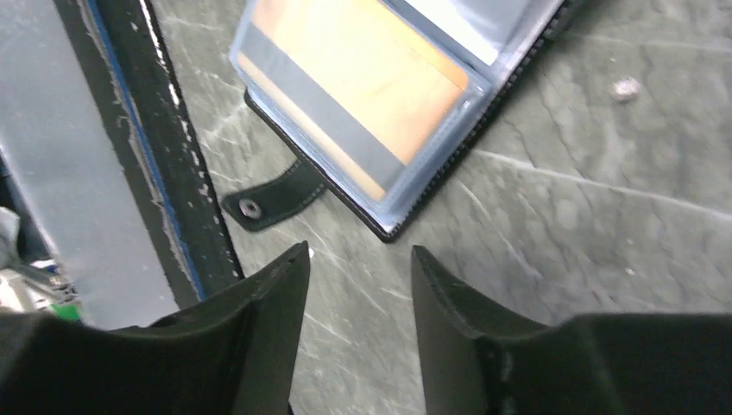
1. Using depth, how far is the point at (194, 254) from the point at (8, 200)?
About 81.8 centimeters.
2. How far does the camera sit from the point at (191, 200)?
Estimated at 26.5 centimeters.
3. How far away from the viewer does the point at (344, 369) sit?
It's 22.7 centimeters away.
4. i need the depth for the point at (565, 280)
The point at (565, 280) sits about 13.0 centimeters away.
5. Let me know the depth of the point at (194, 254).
I'd estimate 29.3 centimeters.
